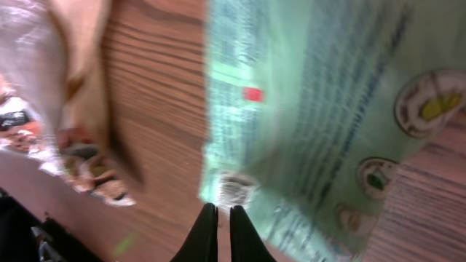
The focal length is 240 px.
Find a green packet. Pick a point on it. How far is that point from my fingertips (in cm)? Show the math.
Where the fingertips would meet: pixel (230, 216), depth ≈ 9.5 cm
Green packet: pixel (337, 73), depth ≈ 8.4 cm
Ahead = object depth - fingertip depth = 8.4 - 9.5 = -1.1 cm
Right of the fingertips ≈ 3.8 cm
Down from the fingertips ≈ -5.5 cm
Distance = √(ahead² + right² + down²) = √((-1.1)² + 3.8² + (-5.5)²) = 6.8 cm
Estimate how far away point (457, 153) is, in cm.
7.6
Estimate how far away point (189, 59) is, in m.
0.114
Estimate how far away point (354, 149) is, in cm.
9.2
